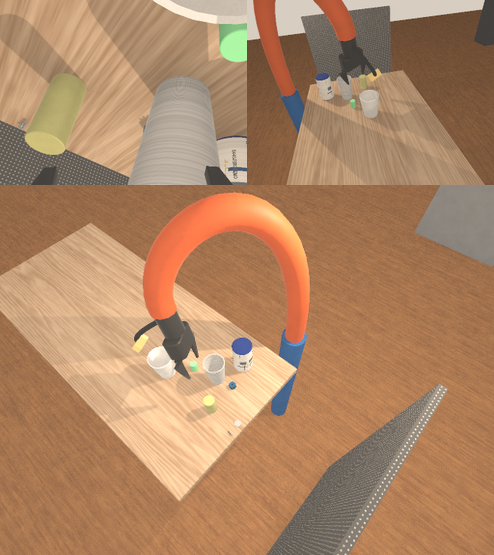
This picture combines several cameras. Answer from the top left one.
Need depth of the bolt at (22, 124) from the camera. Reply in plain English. About 13.4 in.
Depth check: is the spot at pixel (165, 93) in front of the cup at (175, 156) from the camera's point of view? No.
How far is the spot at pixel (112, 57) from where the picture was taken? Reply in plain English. That's 9.6 in.
